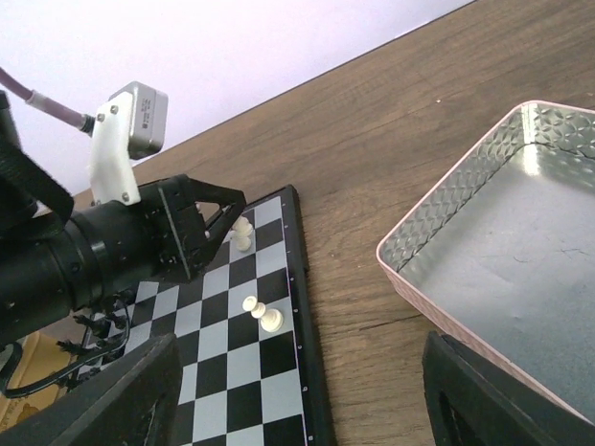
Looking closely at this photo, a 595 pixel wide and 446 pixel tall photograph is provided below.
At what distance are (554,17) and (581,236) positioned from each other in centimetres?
27.7

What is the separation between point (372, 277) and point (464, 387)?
0.243 metres

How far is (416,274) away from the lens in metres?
0.293

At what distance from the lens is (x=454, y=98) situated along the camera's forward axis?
0.393 meters

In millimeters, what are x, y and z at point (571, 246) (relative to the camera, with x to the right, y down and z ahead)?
(187, 16, 253)

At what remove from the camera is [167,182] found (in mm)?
226

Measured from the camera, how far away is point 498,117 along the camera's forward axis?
35.0 centimetres

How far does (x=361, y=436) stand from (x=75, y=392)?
0.751 feet

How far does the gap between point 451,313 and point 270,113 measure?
0.405m

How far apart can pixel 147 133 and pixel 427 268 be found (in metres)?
0.225

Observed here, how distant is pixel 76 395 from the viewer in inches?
2.45

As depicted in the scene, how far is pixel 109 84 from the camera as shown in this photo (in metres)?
0.599

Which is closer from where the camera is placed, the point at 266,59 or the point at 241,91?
the point at 266,59

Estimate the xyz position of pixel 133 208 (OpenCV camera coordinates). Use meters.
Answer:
(-0.104, -0.009, 0.237)

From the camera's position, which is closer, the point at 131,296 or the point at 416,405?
the point at 416,405

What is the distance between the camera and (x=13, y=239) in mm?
189

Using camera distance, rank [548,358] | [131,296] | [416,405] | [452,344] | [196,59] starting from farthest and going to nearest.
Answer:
[196,59] > [131,296] > [416,405] > [548,358] > [452,344]

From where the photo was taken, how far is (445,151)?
1.170 feet

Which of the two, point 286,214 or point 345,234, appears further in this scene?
point 286,214

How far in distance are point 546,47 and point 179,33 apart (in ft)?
1.526

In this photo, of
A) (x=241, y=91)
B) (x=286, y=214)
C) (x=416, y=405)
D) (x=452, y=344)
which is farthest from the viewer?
(x=241, y=91)

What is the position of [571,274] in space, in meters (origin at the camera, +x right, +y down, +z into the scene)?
(0.179, 0.033, 0.242)

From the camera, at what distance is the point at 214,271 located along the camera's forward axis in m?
0.386
